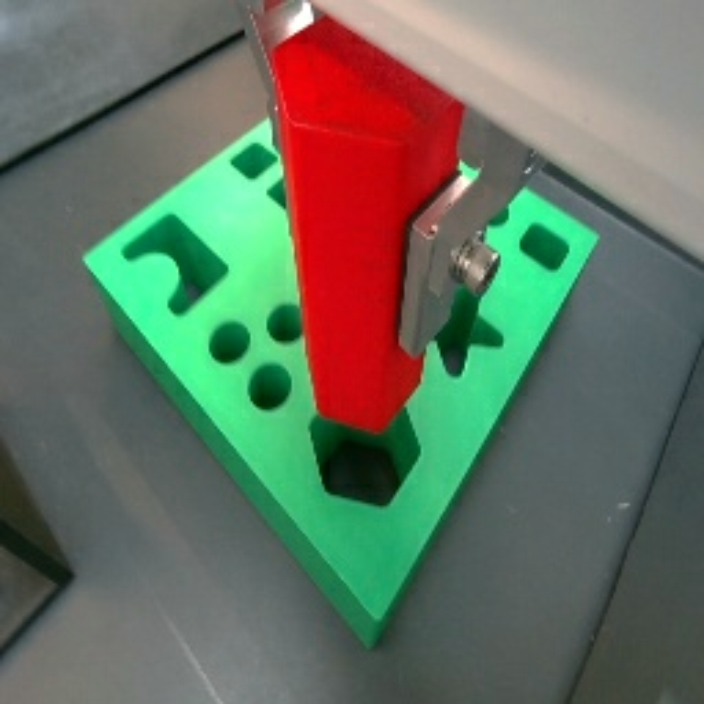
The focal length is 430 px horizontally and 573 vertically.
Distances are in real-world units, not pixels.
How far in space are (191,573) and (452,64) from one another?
219 mm

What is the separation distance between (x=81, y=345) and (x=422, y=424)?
23.3 cm

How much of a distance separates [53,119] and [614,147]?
0.466 metres

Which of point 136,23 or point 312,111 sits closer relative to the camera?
point 312,111

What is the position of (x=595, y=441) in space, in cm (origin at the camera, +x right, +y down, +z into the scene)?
(15.5, 4.2, 26.3)

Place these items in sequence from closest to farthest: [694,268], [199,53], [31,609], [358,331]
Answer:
[358,331], [31,609], [694,268], [199,53]

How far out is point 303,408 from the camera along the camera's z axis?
0.699 feet

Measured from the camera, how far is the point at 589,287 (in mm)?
321

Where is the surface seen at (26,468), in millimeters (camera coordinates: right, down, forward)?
(-186, 52, 249)

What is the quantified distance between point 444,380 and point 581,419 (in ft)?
0.367

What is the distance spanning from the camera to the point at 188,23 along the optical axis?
452 mm

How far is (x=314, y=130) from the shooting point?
0.341 ft

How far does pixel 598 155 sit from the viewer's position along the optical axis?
6.4cm

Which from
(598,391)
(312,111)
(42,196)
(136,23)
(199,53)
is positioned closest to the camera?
(312,111)

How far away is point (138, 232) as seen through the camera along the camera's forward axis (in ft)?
0.880

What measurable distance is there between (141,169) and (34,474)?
0.711 feet

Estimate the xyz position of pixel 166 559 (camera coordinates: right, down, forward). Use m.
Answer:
(-0.095, 0.083, 0.228)

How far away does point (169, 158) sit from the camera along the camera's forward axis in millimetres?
384

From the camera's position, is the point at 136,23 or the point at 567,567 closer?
the point at 567,567

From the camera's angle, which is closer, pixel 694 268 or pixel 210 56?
pixel 694 268

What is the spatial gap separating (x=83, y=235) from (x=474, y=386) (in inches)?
12.17

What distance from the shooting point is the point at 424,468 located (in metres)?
0.200

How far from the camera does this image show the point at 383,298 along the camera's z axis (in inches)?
5.15
